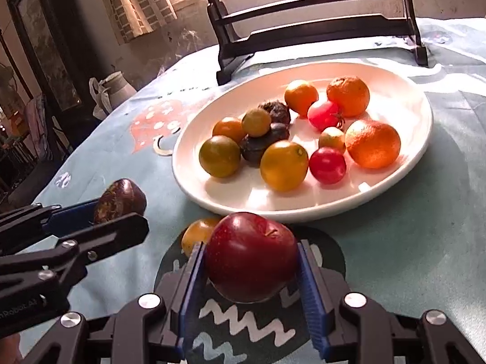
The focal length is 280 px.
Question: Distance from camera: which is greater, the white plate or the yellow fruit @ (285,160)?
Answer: the white plate

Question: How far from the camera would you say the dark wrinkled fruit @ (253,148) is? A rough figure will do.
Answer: roughly 24 cm

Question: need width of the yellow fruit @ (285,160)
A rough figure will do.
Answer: roughly 3 cm

